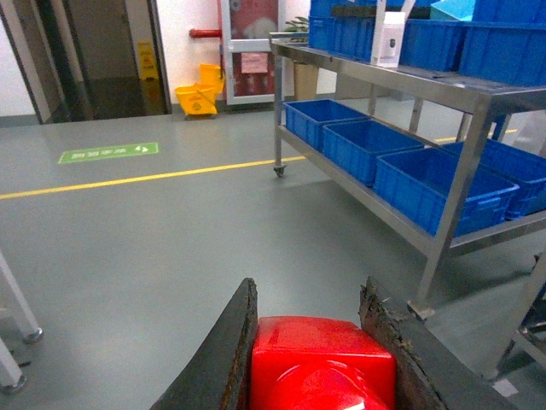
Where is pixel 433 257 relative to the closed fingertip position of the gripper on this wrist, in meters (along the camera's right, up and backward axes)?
(0.533, -0.130, -1.083)

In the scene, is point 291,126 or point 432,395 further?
point 291,126

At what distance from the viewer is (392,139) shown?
1799 mm

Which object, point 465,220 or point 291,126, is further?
point 291,126

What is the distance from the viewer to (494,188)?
1.319m

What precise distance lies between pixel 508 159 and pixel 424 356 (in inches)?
71.27

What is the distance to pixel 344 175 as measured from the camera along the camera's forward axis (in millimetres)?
1648

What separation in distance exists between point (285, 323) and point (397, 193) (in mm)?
1365

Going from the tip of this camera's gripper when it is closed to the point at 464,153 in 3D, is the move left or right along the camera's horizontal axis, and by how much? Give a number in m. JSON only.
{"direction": "right", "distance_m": 0.530}

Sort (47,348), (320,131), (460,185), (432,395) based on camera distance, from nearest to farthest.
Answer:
(432,395) < (460,185) < (47,348) < (320,131)

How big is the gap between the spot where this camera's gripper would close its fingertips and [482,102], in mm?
1025

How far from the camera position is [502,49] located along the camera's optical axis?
44.09 inches

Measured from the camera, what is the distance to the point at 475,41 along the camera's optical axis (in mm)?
1200

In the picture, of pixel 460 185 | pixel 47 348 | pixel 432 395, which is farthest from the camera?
pixel 47 348

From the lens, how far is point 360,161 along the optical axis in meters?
1.548

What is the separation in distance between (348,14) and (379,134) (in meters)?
0.622

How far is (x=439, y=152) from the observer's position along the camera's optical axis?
1.538 meters

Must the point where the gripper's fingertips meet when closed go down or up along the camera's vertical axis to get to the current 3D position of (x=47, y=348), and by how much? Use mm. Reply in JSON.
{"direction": "down", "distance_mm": 477}

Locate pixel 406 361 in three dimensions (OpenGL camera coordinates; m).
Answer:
(0.026, -0.030, -0.069)

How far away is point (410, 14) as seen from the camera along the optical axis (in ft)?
4.677

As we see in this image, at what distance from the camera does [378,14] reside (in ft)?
4.397

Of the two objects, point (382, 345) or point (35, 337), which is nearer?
point (382, 345)

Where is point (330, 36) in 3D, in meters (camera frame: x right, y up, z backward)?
(0.281, 0.936, -1.801)

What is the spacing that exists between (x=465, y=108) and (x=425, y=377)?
42.29 inches

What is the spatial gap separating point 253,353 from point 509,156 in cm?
180.9

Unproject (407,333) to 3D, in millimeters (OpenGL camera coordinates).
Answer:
(27, -25, -72)

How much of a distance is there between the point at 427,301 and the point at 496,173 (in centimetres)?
56.9
